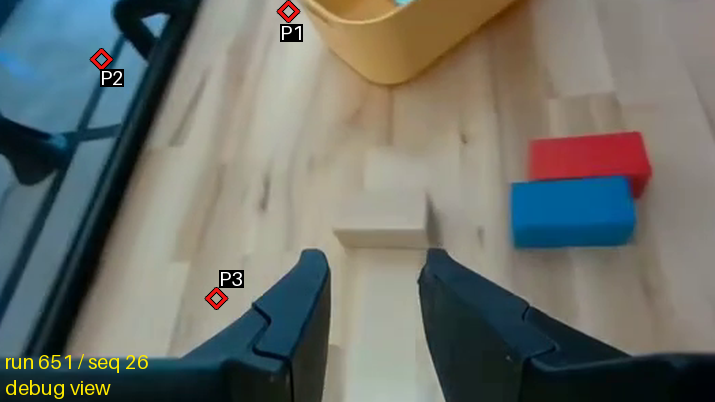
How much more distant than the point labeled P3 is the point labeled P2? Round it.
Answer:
approximately 186 centimetres
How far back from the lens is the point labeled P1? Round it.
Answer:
approximately 46 centimetres
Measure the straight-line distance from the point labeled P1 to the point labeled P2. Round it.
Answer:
approximately 218 centimetres
